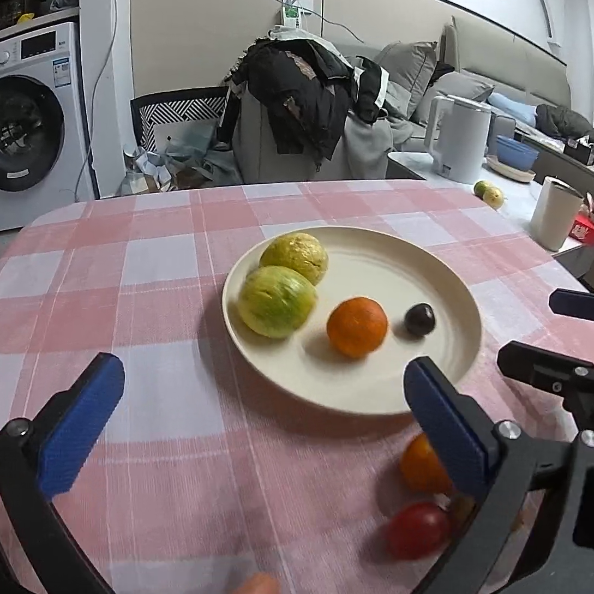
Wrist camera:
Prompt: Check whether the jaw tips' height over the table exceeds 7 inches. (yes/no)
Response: No.

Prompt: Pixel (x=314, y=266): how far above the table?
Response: About 1.5 inches.

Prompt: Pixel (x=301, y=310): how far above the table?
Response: About 1.5 inches.

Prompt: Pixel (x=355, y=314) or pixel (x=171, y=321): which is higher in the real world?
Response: Pixel (x=355, y=314).

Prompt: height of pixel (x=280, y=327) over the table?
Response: About 1.1 inches.

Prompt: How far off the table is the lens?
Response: About 7.2 inches.

